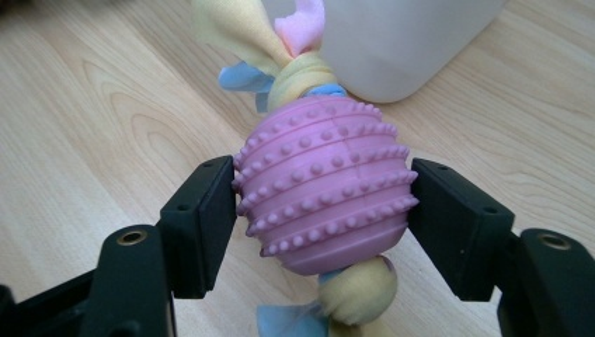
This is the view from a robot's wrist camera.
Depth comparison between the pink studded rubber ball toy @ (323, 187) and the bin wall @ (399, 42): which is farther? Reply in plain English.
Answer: Of the pink studded rubber ball toy @ (323, 187) and the bin wall @ (399, 42), the camera is farther from the bin wall.
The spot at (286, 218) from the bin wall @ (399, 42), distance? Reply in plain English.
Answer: A straight line from the spot at (286, 218) to the bin wall @ (399, 42) would be 12.9 cm long.
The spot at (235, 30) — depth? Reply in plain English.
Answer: From the viewpoint of this photo, the spot at (235, 30) is 10.3 cm away.
